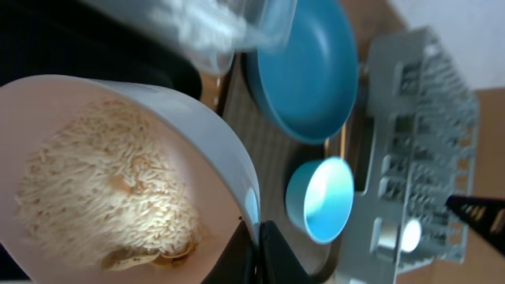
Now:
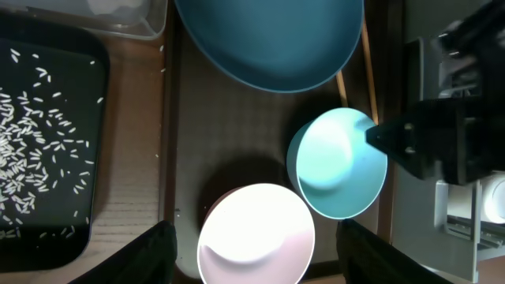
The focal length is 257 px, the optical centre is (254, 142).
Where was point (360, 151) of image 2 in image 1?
[334, 191]
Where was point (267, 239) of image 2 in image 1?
hidden
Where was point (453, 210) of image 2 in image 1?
[382, 241]
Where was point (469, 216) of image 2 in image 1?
[392, 246]
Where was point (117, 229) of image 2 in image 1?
hidden
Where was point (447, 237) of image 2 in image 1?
[378, 259]
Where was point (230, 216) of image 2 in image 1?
hidden
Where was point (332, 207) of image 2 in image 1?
[315, 233]
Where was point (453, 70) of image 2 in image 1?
[394, 145]
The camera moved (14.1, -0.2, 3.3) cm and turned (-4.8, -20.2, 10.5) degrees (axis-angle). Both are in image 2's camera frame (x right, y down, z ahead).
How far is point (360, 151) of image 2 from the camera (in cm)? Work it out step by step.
Same point in image 1: (334, 191)
Lens distortion: small
With the camera's turn undone = (334, 191) rotated by (4.8, 20.2, -10.5) degrees = (457, 149)
Shift in x = 457 − 360 = 97 px
Pixels from centre = 457 − 254 = 203 px
Depth = (focal length × move right − pixels from centre × move ahead) ÷ shift = (257 × 14.1 − 203 × 3.3) ÷ 97 = (3623.7 − 669.9) ÷ 97 = 2953.8 ÷ 97 = 30.5 cm
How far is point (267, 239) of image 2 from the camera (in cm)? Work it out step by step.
Same point in image 1: hidden, so can't triangulate
Depth by eye ≈ 28.6 cm
